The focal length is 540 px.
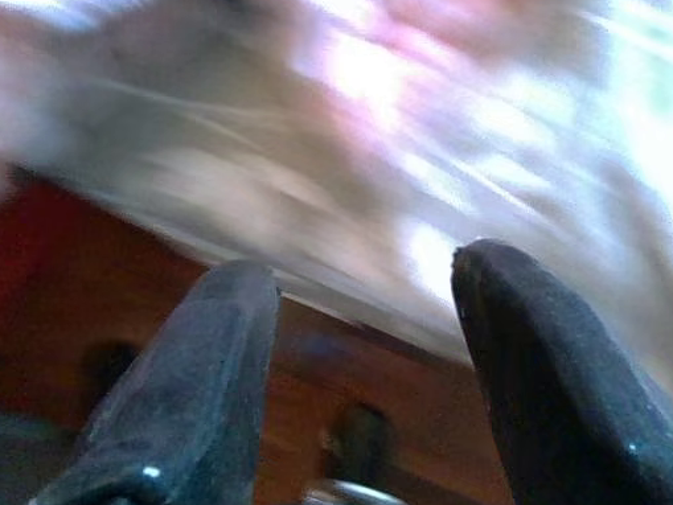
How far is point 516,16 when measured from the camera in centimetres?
25.4

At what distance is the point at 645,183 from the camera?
0.251 m

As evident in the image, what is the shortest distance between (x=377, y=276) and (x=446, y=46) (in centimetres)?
12.9

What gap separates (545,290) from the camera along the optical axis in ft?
0.243

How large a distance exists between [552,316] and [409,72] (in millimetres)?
214

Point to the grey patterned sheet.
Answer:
(406, 152)

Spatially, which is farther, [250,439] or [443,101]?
[443,101]

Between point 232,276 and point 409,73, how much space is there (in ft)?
0.671

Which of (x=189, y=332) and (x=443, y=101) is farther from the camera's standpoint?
(x=443, y=101)

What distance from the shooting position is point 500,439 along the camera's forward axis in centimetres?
8.1

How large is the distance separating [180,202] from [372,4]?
0.153 meters

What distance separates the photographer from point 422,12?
0.830 ft

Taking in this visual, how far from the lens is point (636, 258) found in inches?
10.18

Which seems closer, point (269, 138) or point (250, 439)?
point (250, 439)

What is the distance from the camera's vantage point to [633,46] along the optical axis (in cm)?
25.0

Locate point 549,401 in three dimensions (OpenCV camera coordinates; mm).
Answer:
(26, 18, 63)

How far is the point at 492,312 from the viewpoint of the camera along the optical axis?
8.3cm

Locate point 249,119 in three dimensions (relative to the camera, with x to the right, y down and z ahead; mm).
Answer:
(-45, -68, 271)
